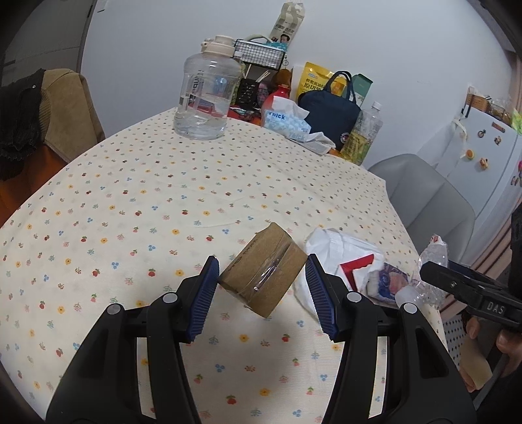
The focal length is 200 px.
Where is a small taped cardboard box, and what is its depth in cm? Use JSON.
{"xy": [260, 276], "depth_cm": 10.2}
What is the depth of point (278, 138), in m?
0.516
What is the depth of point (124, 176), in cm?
23.2
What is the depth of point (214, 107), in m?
0.359
